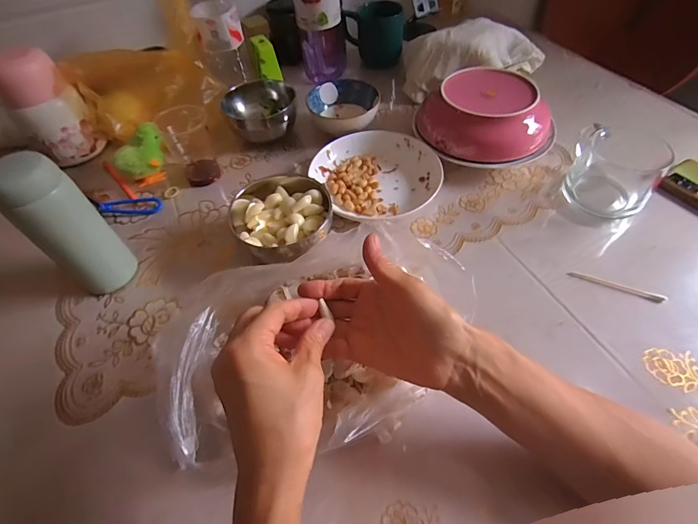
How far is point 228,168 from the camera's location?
1.908 ft

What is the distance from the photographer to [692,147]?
23.37 inches

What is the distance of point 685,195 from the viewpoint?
1.563ft

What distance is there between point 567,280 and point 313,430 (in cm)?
33.6

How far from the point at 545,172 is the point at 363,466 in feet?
1.481

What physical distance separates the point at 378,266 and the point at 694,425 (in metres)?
0.312

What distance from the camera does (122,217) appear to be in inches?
20.63

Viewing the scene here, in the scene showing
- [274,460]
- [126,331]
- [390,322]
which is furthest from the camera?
[126,331]

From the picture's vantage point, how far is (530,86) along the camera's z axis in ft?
1.675

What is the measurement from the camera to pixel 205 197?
0.537m

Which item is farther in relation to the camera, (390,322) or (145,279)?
(145,279)

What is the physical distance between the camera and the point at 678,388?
1.122 feet

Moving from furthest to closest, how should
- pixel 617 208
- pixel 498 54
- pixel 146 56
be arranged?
1. pixel 498 54
2. pixel 146 56
3. pixel 617 208

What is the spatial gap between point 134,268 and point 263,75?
39.6 cm

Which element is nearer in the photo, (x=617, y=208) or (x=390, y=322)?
(x=390, y=322)

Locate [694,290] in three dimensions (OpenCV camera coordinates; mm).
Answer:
(364, 30, 393)

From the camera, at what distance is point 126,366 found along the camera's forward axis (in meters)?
0.391

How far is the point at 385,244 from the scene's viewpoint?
13.98 inches

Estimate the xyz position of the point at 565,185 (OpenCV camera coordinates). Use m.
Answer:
(0.278, -0.099, 0.480)

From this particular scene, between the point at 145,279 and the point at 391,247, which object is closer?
the point at 391,247

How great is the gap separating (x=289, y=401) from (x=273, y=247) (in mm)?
226

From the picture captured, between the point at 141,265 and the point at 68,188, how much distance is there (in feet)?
0.407

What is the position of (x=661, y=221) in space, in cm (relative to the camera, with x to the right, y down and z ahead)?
(38.4, -5.0, 45.7)
